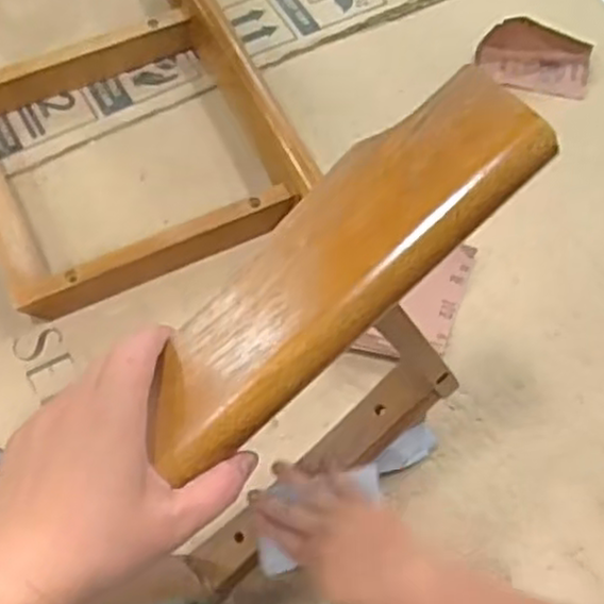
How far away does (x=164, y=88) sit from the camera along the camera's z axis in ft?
3.034

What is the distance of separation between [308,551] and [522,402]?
280mm

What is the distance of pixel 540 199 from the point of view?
847mm

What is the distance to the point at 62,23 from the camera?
0.987m

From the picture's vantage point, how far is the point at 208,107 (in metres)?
0.910

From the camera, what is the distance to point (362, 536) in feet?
1.808

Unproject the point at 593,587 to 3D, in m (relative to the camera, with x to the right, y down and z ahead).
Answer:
(0.257, 0.251, 0.658)

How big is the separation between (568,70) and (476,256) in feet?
1.018

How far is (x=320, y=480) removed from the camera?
1.986 ft

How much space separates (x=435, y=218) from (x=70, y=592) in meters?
0.226

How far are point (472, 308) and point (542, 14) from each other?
0.441 m

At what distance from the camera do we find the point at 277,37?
968 mm

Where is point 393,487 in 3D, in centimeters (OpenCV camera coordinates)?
(8.5, 17.1, 70.4)

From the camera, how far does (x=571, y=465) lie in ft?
2.358

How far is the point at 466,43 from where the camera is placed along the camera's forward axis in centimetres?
95.0

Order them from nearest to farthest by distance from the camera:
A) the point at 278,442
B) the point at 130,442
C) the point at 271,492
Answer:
the point at 130,442 → the point at 271,492 → the point at 278,442

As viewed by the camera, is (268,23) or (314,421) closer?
(314,421)

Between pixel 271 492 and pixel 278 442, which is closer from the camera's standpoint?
pixel 271 492

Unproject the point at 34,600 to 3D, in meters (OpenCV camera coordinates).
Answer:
(-0.109, 0.122, 0.317)

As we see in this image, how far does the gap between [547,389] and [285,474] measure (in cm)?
28.9

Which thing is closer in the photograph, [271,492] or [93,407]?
[93,407]

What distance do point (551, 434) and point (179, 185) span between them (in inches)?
18.57

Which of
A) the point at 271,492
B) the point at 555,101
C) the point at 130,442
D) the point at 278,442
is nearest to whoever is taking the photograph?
the point at 130,442
